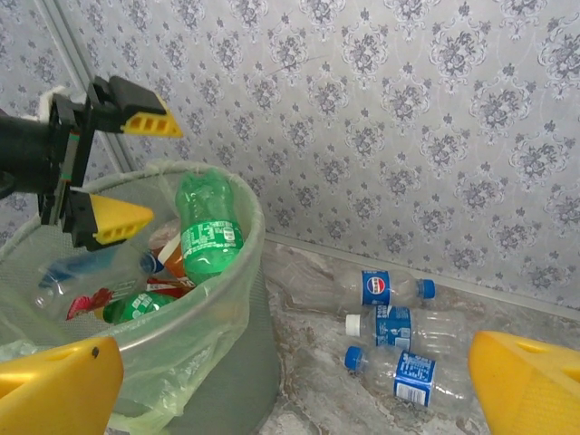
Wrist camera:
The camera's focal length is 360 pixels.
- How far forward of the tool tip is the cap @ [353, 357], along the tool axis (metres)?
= 0.280
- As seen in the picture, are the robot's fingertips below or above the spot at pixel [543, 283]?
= below
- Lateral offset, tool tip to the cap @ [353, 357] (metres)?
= right by 0.084
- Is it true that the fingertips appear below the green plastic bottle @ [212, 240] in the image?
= yes
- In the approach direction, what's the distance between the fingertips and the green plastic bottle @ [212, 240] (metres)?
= 0.224
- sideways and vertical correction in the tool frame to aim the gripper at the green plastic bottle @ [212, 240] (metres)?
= left by 0.075 / down by 0.090
